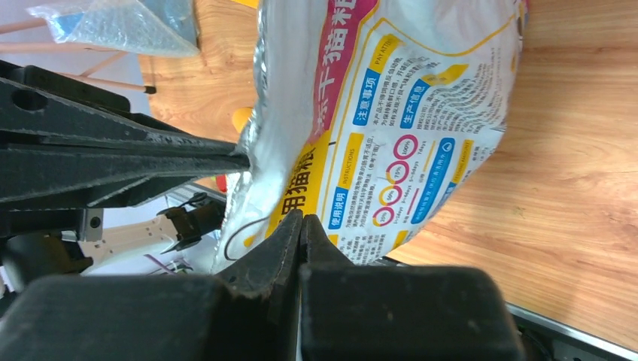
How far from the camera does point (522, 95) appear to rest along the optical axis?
0.285 m

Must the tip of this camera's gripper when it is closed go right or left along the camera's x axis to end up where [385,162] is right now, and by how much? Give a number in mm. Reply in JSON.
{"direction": "right", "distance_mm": 50}

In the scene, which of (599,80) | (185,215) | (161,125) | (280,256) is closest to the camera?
(280,256)

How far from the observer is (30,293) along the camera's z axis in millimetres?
33

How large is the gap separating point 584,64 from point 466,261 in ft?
0.735

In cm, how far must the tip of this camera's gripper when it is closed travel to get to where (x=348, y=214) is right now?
7.0

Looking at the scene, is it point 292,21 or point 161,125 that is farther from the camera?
point 161,125

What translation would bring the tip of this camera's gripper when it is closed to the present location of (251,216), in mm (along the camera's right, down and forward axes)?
(-26, 1, 14)

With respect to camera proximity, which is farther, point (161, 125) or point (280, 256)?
point (161, 125)

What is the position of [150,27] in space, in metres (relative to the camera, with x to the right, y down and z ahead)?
(-0.279, -0.255, 0.539)

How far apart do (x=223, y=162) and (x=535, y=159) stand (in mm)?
287

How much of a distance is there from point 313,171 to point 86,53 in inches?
29.40

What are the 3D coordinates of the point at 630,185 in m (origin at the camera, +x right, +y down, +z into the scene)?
(0.251, 0.005, 0.255)

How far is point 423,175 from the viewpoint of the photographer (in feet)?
0.757

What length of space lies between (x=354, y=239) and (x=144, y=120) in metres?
0.152

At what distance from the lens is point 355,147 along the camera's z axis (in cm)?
18.7

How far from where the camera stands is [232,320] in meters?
0.044

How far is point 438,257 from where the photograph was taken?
0.395 meters

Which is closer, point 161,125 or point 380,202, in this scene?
point 161,125

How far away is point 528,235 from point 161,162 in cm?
33.7

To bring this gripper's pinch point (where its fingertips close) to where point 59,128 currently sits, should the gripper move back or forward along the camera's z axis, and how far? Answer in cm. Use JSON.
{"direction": "back", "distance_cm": 3.5}

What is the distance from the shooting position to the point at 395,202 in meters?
0.230

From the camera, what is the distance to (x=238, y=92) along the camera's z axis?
22.29 inches

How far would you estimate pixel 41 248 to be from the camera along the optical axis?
39.3 centimetres

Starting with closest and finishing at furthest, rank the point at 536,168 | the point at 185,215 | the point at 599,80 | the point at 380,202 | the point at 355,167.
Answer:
1. the point at 355,167
2. the point at 380,202
3. the point at 599,80
4. the point at 536,168
5. the point at 185,215

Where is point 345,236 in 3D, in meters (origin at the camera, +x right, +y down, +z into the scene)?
(0.021, 0.040, 0.223)

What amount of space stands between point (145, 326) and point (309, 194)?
157 millimetres
